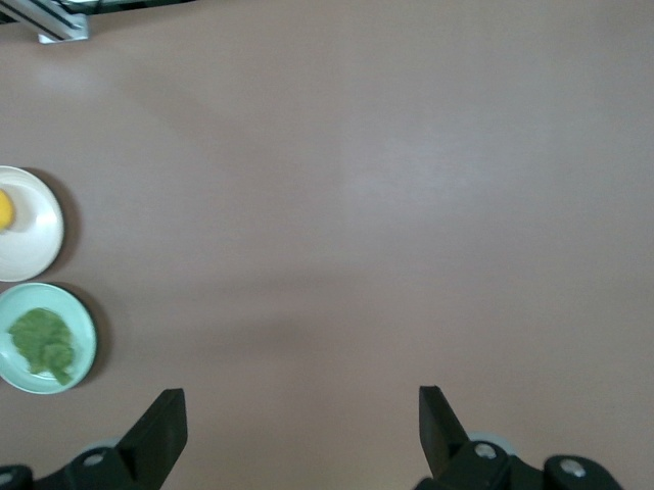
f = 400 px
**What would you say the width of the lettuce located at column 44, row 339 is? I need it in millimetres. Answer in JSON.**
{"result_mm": 89}

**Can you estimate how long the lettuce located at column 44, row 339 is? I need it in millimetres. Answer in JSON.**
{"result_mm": 141}

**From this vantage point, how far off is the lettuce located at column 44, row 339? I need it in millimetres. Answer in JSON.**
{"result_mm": 676}

